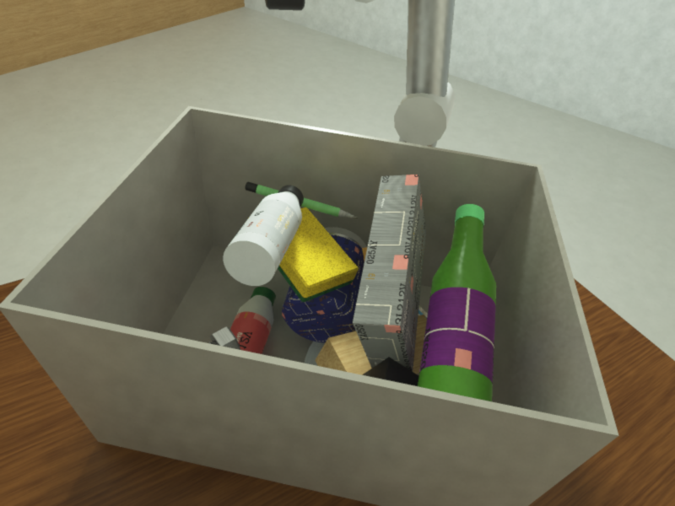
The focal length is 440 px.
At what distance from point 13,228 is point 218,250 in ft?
4.823

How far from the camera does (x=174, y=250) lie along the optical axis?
1.712 ft

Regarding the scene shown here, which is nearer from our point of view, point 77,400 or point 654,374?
point 77,400

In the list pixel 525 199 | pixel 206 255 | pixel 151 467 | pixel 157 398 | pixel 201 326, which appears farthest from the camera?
pixel 206 255

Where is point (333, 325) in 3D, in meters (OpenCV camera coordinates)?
(-0.004, 0.080, 0.485)

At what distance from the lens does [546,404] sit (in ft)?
1.143

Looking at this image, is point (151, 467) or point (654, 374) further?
point (654, 374)

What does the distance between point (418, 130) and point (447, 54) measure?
101 millimetres

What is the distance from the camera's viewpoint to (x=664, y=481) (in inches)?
18.17

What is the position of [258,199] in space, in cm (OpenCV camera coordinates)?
(-10.3, -7.0, 57.2)

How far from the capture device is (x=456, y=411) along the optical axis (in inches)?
10.80

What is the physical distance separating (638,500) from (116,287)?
1.847 feet

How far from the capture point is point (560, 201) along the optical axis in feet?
6.848

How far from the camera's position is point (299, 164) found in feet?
1.715

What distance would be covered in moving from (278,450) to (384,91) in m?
2.730

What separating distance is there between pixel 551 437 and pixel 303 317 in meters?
0.276

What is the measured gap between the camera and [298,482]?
0.419 m

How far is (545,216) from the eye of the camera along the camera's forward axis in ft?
1.385

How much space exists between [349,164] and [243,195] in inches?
6.02

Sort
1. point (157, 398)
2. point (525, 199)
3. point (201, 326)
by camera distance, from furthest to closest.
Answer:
point (201, 326)
point (525, 199)
point (157, 398)

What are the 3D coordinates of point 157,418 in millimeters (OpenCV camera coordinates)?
(-154, 141, 372)

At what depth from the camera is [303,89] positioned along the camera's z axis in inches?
106.90

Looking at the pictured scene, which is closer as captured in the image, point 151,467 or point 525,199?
point 151,467
